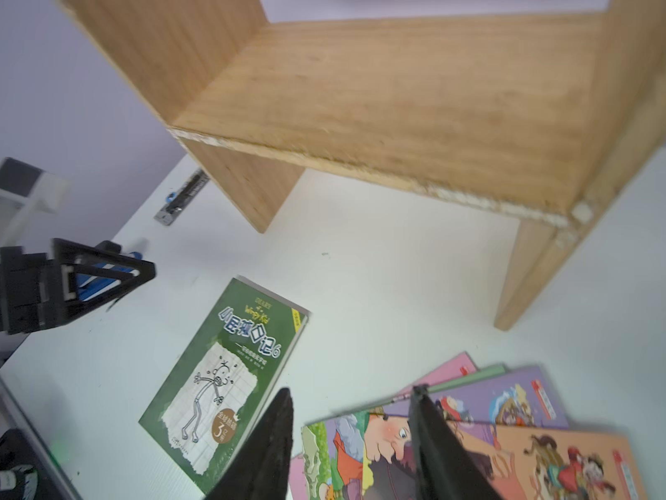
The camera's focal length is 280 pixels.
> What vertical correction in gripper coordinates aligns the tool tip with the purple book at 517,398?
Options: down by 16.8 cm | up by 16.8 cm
down by 16.8 cm
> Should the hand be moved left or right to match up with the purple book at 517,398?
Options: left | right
right
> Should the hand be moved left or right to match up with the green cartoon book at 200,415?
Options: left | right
left
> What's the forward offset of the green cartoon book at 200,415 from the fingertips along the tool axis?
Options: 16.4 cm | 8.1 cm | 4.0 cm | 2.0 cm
16.4 cm
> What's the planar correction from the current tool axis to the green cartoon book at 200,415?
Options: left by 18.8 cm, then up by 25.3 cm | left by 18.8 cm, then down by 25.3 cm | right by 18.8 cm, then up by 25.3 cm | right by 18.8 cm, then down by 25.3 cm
left by 18.8 cm, then down by 25.3 cm
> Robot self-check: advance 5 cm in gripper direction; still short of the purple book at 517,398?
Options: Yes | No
Yes
